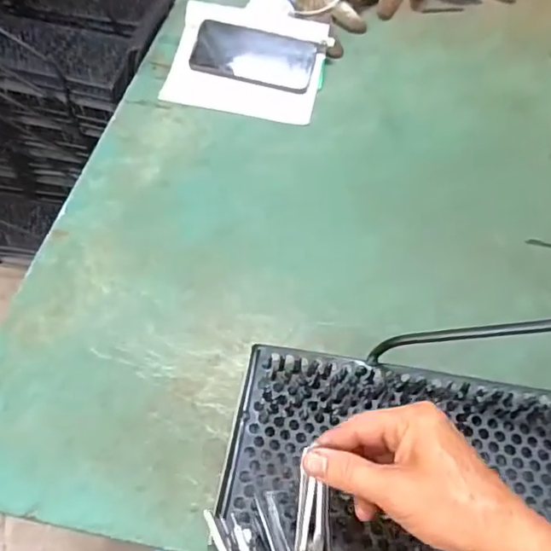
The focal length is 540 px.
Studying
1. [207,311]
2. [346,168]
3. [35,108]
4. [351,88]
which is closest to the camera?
[207,311]

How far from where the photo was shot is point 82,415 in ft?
1.540

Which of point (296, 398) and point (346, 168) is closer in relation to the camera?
point (296, 398)

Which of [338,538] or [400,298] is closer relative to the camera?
[338,538]

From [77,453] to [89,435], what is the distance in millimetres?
17

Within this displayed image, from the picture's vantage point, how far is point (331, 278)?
0.550m

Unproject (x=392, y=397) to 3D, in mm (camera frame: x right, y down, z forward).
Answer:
(91, 94, 415)

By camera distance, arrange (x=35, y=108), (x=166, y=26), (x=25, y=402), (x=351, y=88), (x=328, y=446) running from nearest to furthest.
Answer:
(x=328, y=446), (x=25, y=402), (x=351, y=88), (x=166, y=26), (x=35, y=108)

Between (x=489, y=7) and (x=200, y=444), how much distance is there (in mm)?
800

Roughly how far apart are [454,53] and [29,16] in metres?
0.845

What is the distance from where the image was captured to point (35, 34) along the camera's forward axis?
3.415 feet

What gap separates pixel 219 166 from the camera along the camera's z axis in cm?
63.9

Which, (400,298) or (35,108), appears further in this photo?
(35,108)

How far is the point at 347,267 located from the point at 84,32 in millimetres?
837

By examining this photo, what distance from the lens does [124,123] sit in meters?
0.669

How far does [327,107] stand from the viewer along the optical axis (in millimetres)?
701

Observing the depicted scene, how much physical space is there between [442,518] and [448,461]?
0.029 meters

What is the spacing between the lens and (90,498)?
43.2cm

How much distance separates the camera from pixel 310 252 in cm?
57.1

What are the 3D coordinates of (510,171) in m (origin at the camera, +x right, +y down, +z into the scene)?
(0.280, -0.124, 0.639)

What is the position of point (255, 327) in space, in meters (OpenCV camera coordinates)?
(-0.019, 0.050, 0.519)

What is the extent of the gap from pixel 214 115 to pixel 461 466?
0.529m

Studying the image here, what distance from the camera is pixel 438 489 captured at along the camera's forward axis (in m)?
0.282
